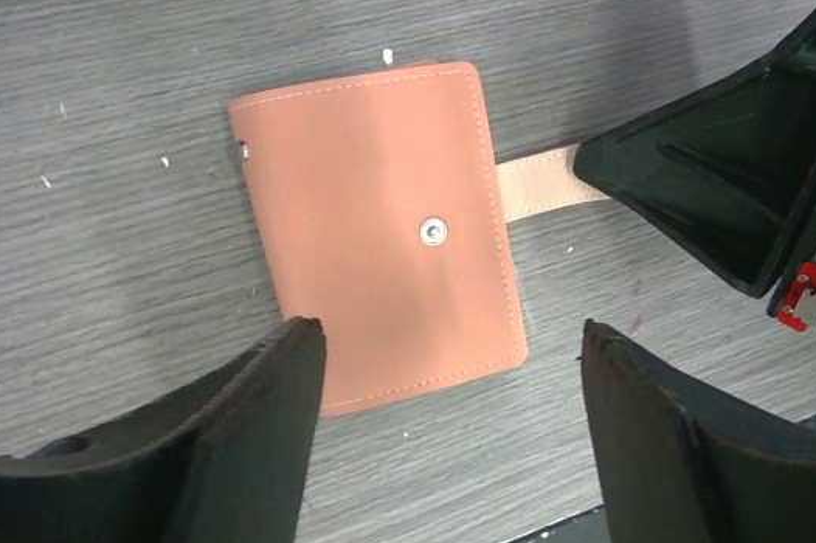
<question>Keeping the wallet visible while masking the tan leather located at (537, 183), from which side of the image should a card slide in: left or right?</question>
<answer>right</answer>
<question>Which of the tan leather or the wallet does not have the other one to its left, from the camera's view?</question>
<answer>the wallet</answer>
